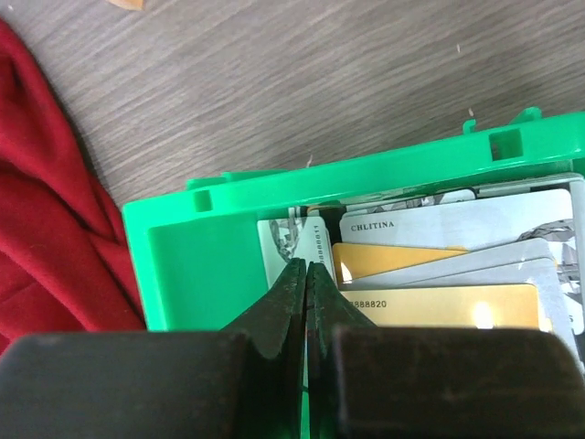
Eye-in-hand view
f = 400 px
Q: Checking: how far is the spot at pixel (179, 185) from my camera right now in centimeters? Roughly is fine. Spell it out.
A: twenty-three centimetres
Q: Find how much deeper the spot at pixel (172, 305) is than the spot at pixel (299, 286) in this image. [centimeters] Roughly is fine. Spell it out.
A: three centimetres
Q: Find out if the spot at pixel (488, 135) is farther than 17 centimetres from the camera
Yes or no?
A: no
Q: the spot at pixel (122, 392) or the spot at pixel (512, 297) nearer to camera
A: the spot at pixel (122, 392)
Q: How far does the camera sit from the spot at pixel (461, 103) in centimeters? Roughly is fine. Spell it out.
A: sixteen centimetres
